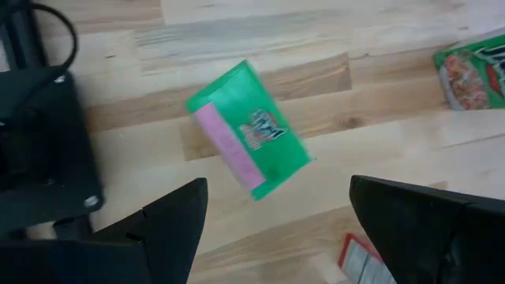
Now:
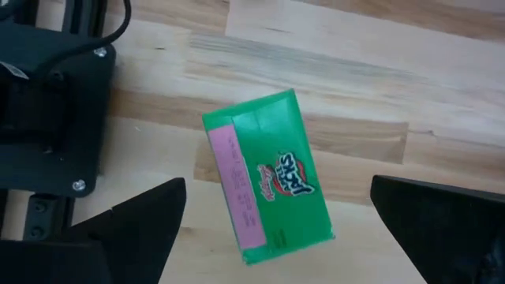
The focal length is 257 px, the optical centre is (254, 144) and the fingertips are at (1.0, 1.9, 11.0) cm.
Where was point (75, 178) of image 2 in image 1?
[84, 197]
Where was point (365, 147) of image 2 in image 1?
[319, 85]
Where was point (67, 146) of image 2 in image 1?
[64, 173]
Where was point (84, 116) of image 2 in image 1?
[69, 141]
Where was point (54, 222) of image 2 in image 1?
[81, 236]
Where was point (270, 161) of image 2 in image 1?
[247, 120]
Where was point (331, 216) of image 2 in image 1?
[305, 144]
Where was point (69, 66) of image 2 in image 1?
[33, 100]
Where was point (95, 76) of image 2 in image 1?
[62, 102]
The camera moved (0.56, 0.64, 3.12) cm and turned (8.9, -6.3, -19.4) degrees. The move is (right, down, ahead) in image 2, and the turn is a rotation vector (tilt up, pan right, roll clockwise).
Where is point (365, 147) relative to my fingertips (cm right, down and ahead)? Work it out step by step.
Same point in image 1: (319, 85)
Lens distortion: small
With the camera's turn undone = (319, 85) rotated by (-8.9, 6.3, 19.4) degrees = (358, 154)
Parallax in x = 358 − 365 = -7 px, too small to triangulate
Depth ≈ 23.5 cm
Right of the camera = (x − centre x) × depth / focal length = (365 − 254) × 23.5 / 257 = 10.1 cm
Down from the camera = (y − centre y) × depth / focal length = (147 − 144) × 23.5 / 257 = 0.3 cm
From the fingertips = (right, down, depth) − fingertips = (10.1, 0.3, 23.5) − (1.0, 1.9, 11.0) = (9.1, -1.6, 12.5) cm
Would the fingertips close on that exact spot? no
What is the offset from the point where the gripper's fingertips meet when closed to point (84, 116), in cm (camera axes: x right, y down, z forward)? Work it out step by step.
Same point in image 1: (69, 141)
Lens distortion: small
With the camera's turn undone = (69, 141) rotated by (-8.9, 6.3, 19.4) degrees = (114, 127)
Parallax in x = 114 − 84 = 30 px
Pixels from centre = 114 − 254 = -140 px
Depth = (focal length × move right − pixels from centre × move ahead) / parallax = (257 × 0.56 − (-140) × 3.12) / 30 = (143.92 − (-436.8)) / 30 = 580.72 / 30 = 19.4 cm
Right of the camera ≈ -13.0 cm
Down from the camera ≈ -2.1 cm
From the fingertips = (right, down, depth) − fingertips = (-13.0, -2.1, 19.4) − (1.0, 1.9, 11.0) = (-14.0, -4.0, 8.4) cm
Would the fingertips close on that exact spot? no
